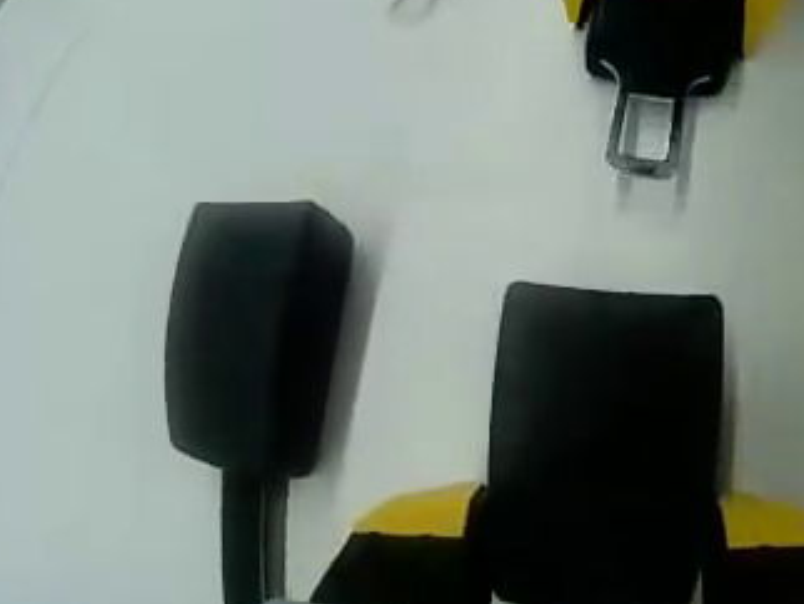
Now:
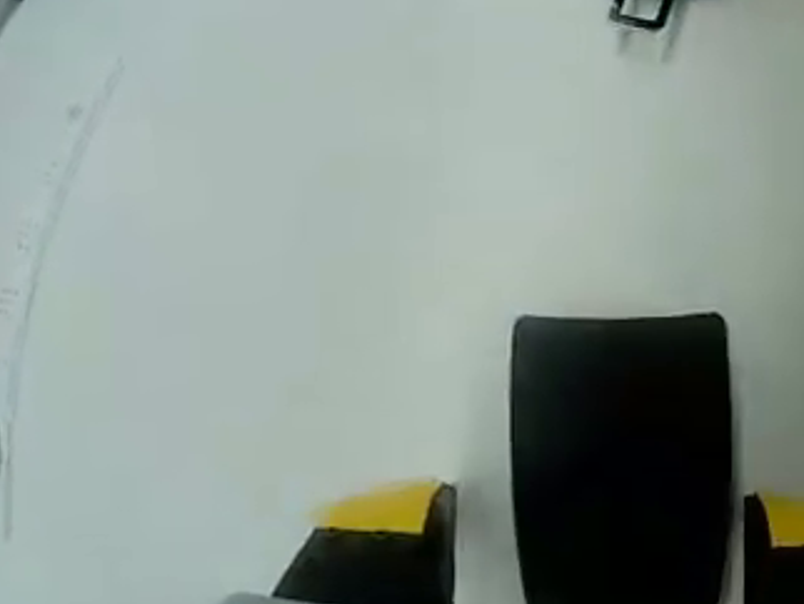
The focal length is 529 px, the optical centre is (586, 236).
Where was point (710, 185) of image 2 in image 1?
[417, 107]
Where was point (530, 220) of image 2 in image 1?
[275, 137]
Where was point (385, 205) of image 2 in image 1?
[194, 129]
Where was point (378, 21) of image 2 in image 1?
out of view
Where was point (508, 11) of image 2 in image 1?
out of view
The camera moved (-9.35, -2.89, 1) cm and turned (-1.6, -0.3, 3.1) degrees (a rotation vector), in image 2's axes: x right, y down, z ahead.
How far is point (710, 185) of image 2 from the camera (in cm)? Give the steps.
In image 1: (417, 107)
Lens distortion: too large to triangulate
Estimated depth ~ 15.3 cm
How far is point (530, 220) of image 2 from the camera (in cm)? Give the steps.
In image 1: (275, 137)
Lens distortion: too large to triangulate
Estimated depth ~ 14.9 cm
